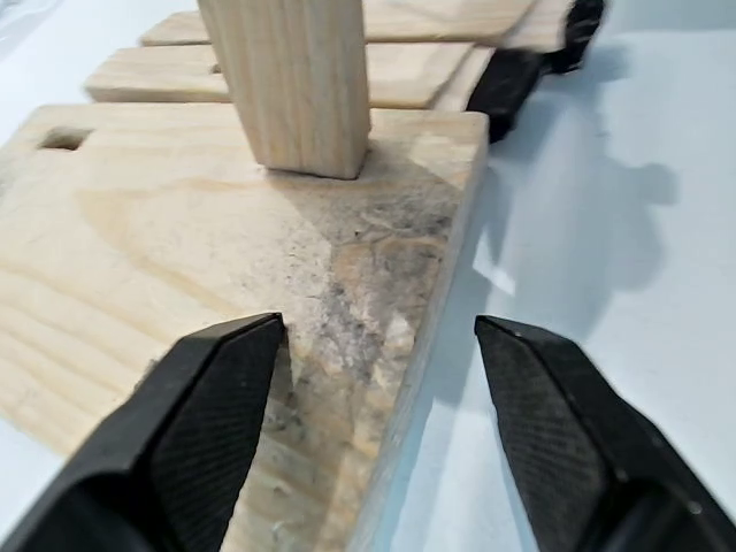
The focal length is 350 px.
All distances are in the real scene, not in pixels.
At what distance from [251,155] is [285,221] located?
0.037m

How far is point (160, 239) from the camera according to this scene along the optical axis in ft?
0.398

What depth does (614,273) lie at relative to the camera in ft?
0.399

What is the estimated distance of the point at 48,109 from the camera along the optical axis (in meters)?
0.180

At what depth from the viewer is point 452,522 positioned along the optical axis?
96mm

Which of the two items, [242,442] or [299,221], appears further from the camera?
[299,221]

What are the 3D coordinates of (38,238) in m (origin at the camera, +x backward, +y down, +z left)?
(-0.133, -0.024, 0.130)

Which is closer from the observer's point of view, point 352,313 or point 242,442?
point 242,442

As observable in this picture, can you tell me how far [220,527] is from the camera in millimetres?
66

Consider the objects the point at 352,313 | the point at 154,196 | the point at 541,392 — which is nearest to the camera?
the point at 541,392

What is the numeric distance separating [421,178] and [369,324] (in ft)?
0.172

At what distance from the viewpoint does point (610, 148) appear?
147 millimetres

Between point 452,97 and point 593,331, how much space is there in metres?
0.110

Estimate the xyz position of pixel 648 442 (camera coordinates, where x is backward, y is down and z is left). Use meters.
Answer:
(-0.053, 0.022, -0.042)

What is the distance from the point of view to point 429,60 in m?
0.157

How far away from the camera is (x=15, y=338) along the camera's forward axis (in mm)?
112

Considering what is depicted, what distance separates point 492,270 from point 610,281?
0.126 feet

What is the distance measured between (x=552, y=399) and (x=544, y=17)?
0.180 meters

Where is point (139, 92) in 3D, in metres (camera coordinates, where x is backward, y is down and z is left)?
(-0.171, -0.102, 0.116)

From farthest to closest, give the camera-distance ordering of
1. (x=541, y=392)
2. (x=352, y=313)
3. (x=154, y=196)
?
(x=154, y=196) → (x=352, y=313) → (x=541, y=392)

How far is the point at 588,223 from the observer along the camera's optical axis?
0.435 ft

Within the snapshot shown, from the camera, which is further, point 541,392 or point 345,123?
point 345,123

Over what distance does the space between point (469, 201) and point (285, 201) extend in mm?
64
